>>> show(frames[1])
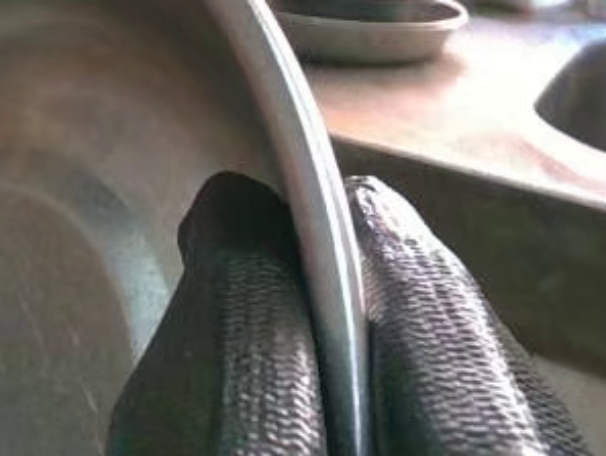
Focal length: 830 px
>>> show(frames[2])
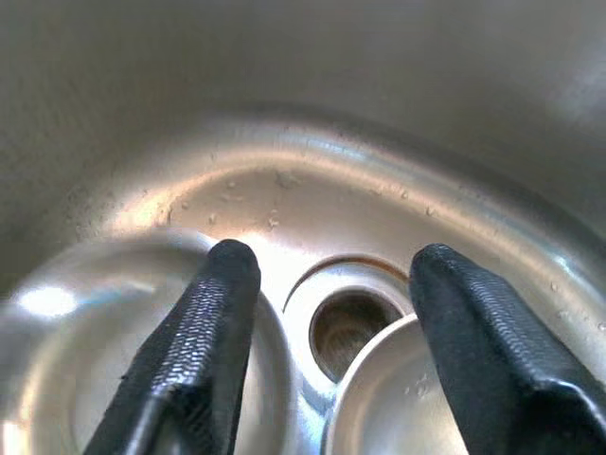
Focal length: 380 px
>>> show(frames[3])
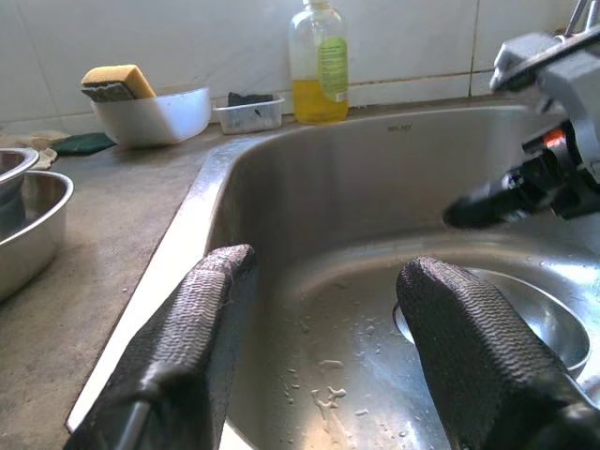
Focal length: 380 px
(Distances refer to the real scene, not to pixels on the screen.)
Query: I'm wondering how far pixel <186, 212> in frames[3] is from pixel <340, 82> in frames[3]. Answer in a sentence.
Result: The distance of pixel <340, 82> in frames[3] from pixel <186, 212> in frames[3] is about 11.4 inches.
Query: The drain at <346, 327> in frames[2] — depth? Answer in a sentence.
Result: The distance from the camera to the drain at <346, 327> in frames[2] is 10.8 inches.
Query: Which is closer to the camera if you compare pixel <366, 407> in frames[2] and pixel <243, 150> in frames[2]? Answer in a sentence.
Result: From the camera's viewpoint, the closer of pixel <366, 407> in frames[2] and pixel <243, 150> in frames[2] is pixel <366, 407> in frames[2].
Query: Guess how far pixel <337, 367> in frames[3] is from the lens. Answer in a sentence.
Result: The distance between the camera and pixel <337, 367> in frames[3] comes out to 15.0 inches.
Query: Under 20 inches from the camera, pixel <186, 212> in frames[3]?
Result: yes
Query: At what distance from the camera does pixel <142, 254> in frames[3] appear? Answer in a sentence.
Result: Pixel <142, 254> in frames[3] lies at roughly 8.1 inches from the camera.
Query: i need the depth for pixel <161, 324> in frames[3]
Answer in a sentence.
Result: The camera is separated from pixel <161, 324> in frames[3] by 2.5 inches.
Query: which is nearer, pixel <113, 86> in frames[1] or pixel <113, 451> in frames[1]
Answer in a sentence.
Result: Depth-wise, of pixel <113, 86> in frames[1] and pixel <113, 451> in frames[1], the nearer is pixel <113, 451> in frames[1].
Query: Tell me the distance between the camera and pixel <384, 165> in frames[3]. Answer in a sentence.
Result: The distance between the lens and pixel <384, 165> in frames[3] is 20.1 inches.
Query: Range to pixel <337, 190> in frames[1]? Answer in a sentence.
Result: Relative to the camera, pixel <337, 190> in frames[1] sits at a depth of 3.0 inches.
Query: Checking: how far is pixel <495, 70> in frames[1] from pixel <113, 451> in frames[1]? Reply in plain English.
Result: Straight-line distance, pixel <495, 70> in frames[1] to pixel <113, 451> in frames[1]: 22.5 inches.
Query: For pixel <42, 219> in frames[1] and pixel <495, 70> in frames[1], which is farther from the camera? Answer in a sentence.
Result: Measured from the camera, the farther of pixel <42, 219> in frames[1] and pixel <495, 70> in frames[1] is pixel <495, 70> in frames[1].
